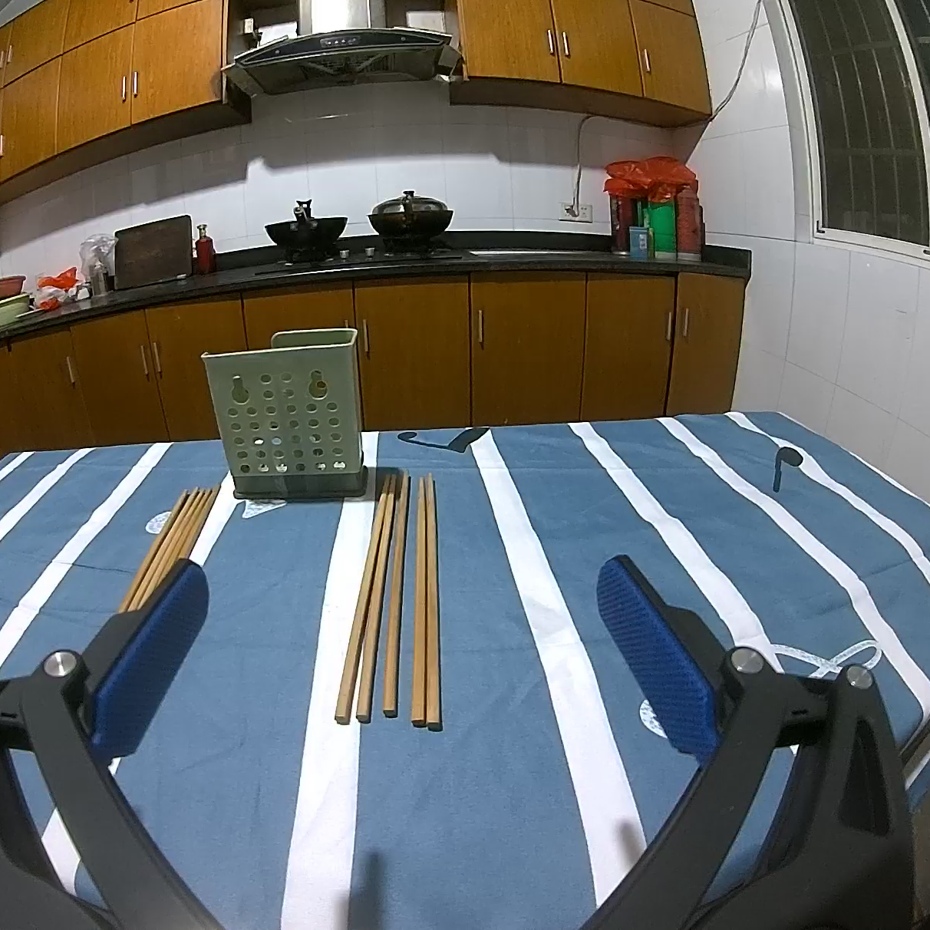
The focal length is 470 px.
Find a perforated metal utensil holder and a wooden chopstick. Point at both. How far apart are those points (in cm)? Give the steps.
Perforated metal utensil holder: pixel (285, 405), depth: about 39.4 cm
Wooden chopstick: pixel (384, 499), depth: about 41.2 cm
Offset in the image plane: about 11.7 cm
Depth offset = 41.2 - 39.4 = 1.8 cm
Distance = sqrt(offset in the image plane^2 + depth offset^2) = sqrt(11.7^2 + 1.8^2) = 11.8 cm
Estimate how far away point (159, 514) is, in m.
0.405
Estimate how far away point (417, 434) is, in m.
0.551
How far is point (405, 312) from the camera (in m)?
1.507
